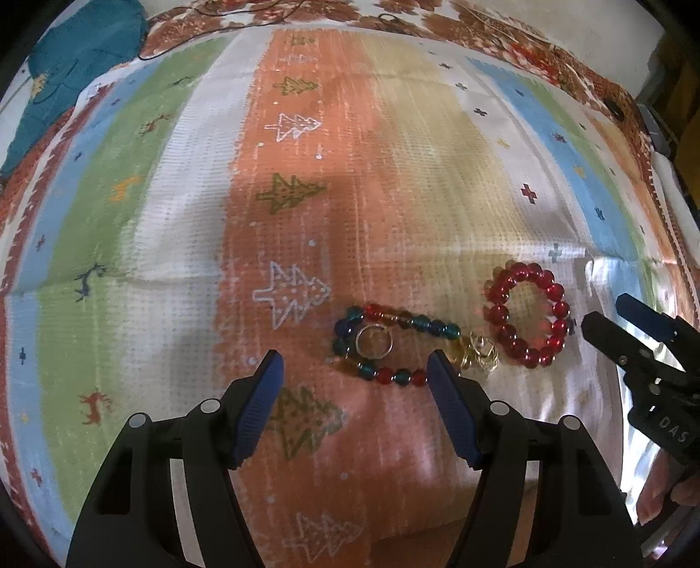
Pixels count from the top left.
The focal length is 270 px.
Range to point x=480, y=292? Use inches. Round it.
I'd say 6 inches.
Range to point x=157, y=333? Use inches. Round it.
I'd say 5 inches.
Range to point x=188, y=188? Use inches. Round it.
I'd say 6 inches.
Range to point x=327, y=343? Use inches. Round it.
I'd say 5 inches.
